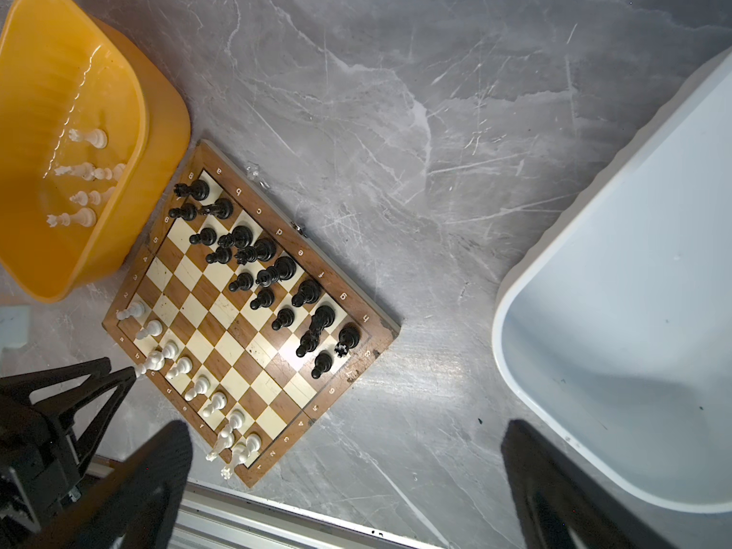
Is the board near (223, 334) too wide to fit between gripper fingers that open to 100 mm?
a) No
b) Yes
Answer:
b
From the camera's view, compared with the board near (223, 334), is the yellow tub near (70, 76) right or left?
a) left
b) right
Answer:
a
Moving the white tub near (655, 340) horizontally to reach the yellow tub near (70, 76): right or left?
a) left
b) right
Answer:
a
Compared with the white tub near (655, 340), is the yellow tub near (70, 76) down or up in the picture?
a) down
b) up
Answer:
b
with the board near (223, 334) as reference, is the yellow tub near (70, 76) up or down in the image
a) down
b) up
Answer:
b
